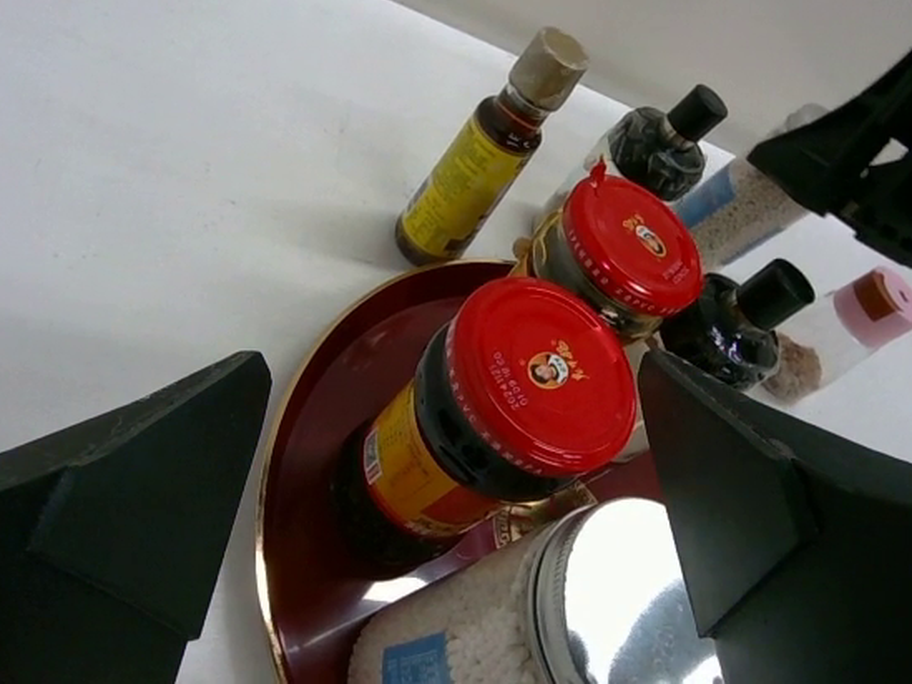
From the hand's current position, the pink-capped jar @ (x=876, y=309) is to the right.
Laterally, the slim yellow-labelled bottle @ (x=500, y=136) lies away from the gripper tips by 1.9cm right.
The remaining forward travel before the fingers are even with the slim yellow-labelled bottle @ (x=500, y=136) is 17.3cm.
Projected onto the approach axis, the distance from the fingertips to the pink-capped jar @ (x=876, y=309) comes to 17.5cm.
